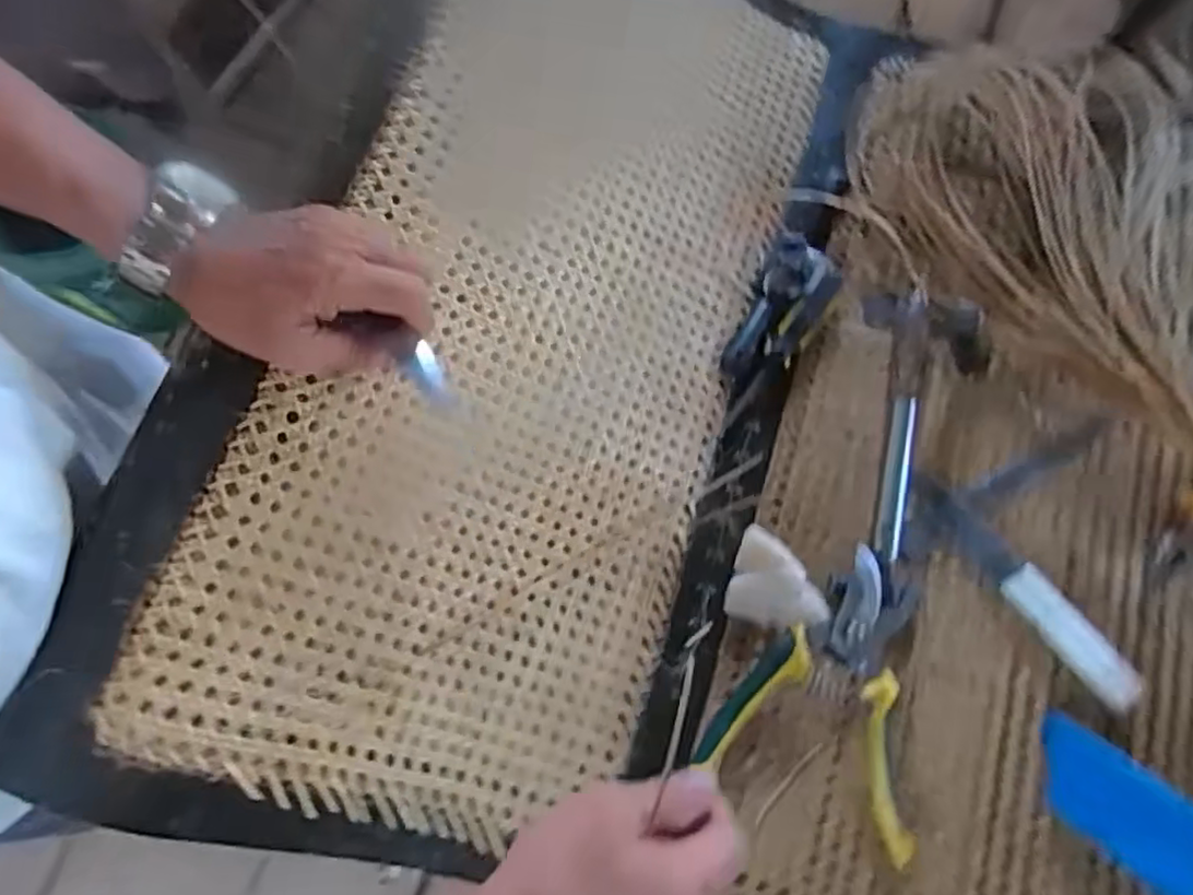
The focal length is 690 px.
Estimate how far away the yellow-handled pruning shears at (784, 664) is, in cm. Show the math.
Opposite edges: (750, 528), (904, 869)
True size parallel to the image plane ≈ 24.5 cm
Apparent size = √((904 − 750)² + (869 − 528)²) = 374 px
Depth = focal length × true size / apparent size = 690 × 24.5 / 374 = 45.2 cm
